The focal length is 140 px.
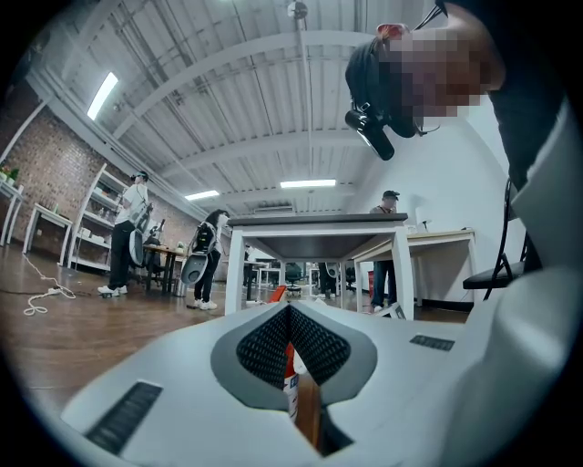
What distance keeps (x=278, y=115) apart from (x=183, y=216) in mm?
4031

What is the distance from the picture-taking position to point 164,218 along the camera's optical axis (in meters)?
3.129

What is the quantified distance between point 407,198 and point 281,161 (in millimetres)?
2557

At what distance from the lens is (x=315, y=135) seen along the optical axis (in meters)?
2.136

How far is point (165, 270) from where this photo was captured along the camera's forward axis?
5.739ft

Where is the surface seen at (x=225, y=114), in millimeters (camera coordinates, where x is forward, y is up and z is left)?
(1797, 1953, 1068)

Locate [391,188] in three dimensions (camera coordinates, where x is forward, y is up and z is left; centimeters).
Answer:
(203.8, 73.3, -179.0)

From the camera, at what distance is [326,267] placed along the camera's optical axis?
3085mm

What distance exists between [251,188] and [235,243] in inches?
141.03

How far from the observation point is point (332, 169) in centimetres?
308.3

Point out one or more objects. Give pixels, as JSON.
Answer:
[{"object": "extinguisher", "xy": [290, 371]}]

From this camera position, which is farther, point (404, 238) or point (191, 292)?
point (191, 292)

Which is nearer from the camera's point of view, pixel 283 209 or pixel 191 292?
pixel 191 292

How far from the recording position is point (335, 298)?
2625 mm

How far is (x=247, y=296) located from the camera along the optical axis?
7.881ft

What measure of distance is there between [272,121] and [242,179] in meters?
1.791

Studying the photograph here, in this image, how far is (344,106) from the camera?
5.545ft

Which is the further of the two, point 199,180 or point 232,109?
point 199,180
